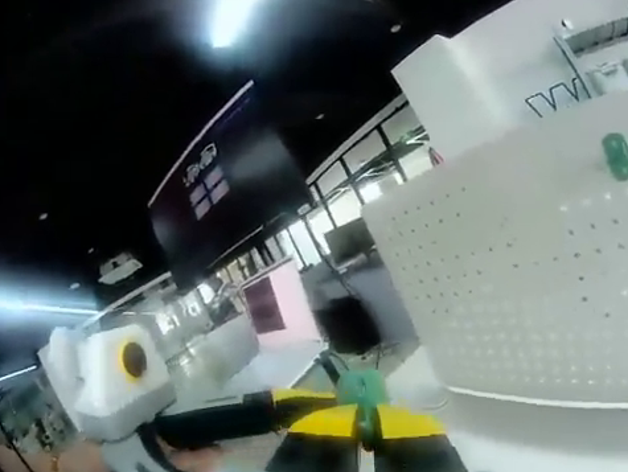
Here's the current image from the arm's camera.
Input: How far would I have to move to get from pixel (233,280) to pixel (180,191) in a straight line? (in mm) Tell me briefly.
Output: Around 4253 mm, point to point.
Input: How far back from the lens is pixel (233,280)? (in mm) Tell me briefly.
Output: Close to 4786 mm.
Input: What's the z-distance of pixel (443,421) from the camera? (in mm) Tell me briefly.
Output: Somewhere near 347 mm.
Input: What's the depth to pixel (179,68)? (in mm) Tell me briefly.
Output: It's roughly 1827 mm from the lens.
